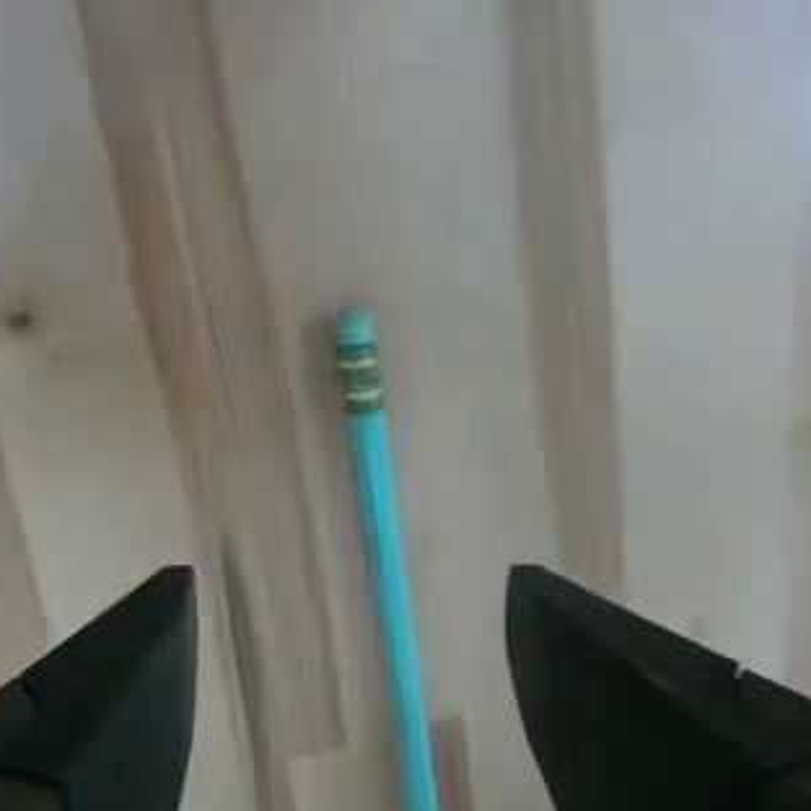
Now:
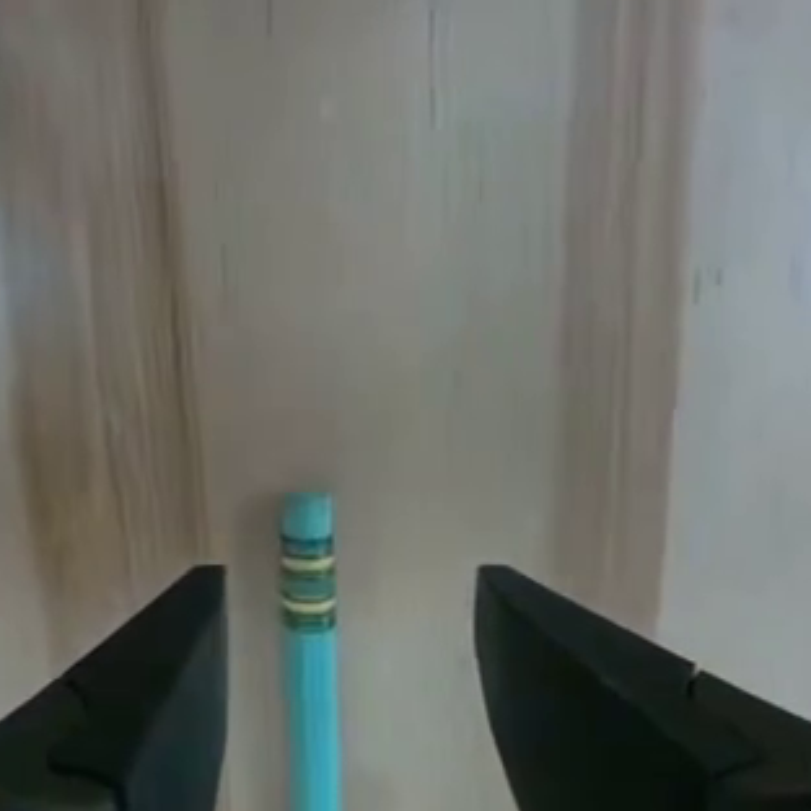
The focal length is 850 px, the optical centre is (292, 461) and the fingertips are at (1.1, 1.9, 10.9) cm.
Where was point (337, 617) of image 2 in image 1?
[385, 402]
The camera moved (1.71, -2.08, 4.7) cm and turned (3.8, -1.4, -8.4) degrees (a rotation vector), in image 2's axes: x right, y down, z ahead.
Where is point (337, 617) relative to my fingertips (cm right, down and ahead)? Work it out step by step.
Same point in image 1: (385, 402)
Lens distortion: small
With the camera's turn undone = (385, 402) rotated by (-3.8, 1.4, 8.4) degrees = (409, 474)
Shift in y = 474 − 617 = -143 px
Pixels from centre = 474 − 461 = 13 px
Depth = (focal length × move down − pixels from centre × move ahead) ÷ shift = (850 × (-2.08) − 13 × 4.7) ÷ (-143) = (-1768 − 61.1) ÷ (-143) = -1829.1 ÷ (-143) = 12.8 cm
Right of the camera = (x − centre x) × depth ÷ focal length = (337 − 292) × 12.8 ÷ 850 = 0.7 cm
Down from the camera = (y − centre y) × depth ÷ focal length = (617 − 461) × 12.8 ÷ 850 = 2.3 cm
From the fingertips = (right, down, depth) − fingertips = (0.7, 2.3, 12.8) − (1.1, 1.9, 10.9) = (-0.4, 0.4, 1.9) cm
Would closing now pinch that exact spot? no
